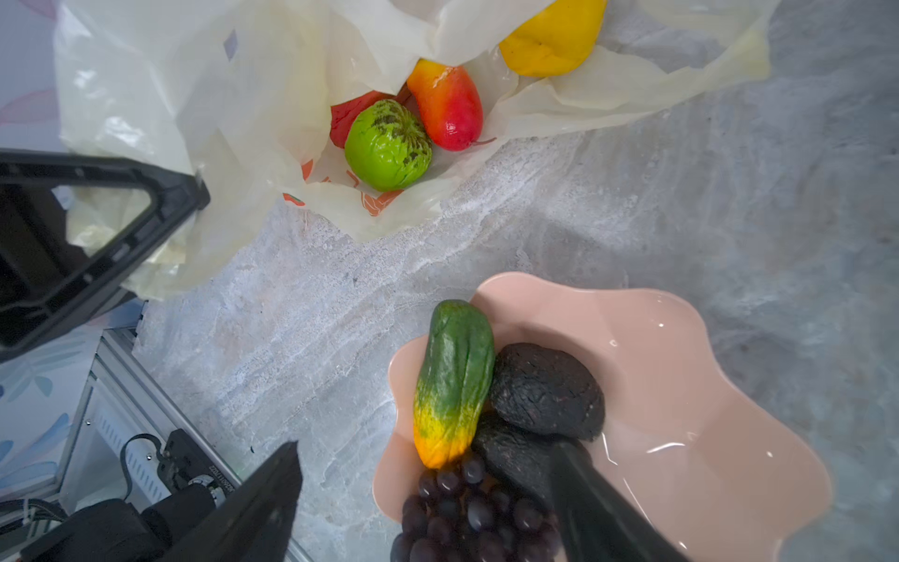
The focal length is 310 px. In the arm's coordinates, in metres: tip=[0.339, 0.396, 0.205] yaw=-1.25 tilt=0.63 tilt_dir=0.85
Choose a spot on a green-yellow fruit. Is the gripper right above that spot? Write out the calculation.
Green-yellow fruit: pixel (388, 143)
Spot straight below the gripper: (497, 373)
Error right in the image: about -0.081 m
Error up in the image: about 0.161 m
Image right, in the arm's axes = (cos(yaw), sin(yaw)) = (cos(-1.25), sin(-1.25)) = (0.315, -0.949)
Image up, in the arm's axes = (-sin(yaw), cos(yaw)) = (0.949, 0.315)
Move = error right * image right + error up * image up = -0.081 * (0.315, -0.949) + 0.161 * (0.949, 0.315) = (0.127, 0.128) m
New position = tip + move = (0.339, 0.396) + (0.127, 0.128) = (0.466, 0.524) m
Length of the move = sqrt(0.127^2 + 0.128^2) = 0.180 m
Lined up (within 0.02 m)? 0.180 >= 0.02, so no
